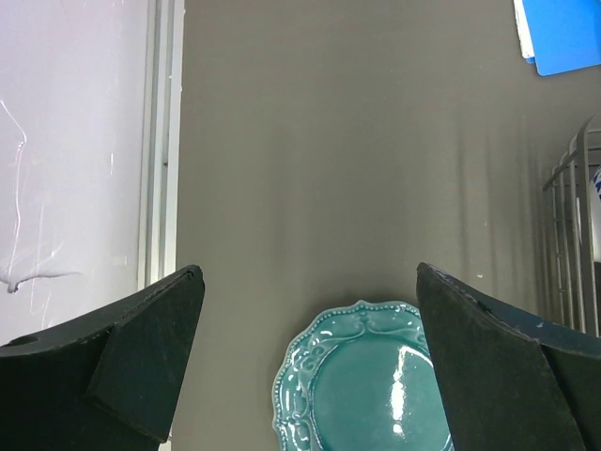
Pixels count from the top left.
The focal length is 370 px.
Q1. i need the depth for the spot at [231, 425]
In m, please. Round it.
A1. 0.38 meters

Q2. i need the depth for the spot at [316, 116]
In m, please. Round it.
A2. 0.38 meters

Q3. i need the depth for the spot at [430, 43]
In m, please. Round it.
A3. 0.36 meters

